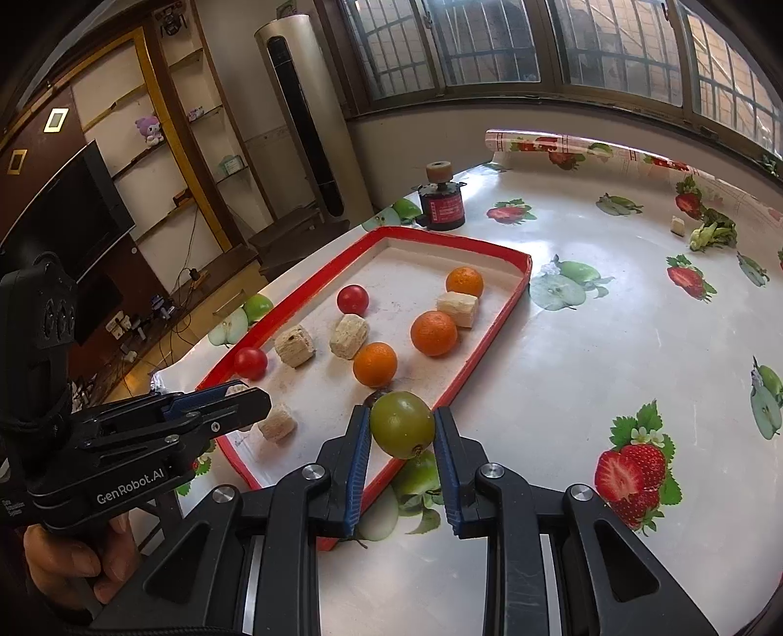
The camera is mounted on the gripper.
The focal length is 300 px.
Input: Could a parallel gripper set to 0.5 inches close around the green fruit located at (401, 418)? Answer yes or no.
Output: No.
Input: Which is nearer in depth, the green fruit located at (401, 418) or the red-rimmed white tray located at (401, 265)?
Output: The green fruit.
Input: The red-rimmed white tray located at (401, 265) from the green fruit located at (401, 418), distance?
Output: About 0.265 meters.
